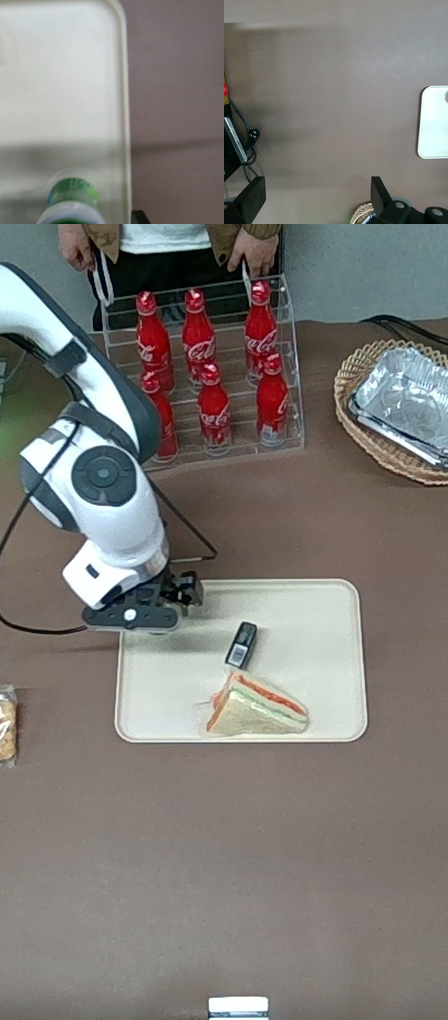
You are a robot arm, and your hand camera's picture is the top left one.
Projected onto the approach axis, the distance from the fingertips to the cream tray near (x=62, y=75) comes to 8.8 centimetres.
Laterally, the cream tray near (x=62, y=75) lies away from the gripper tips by 0.6 centimetres to the left.
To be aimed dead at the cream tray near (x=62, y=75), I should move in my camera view up.
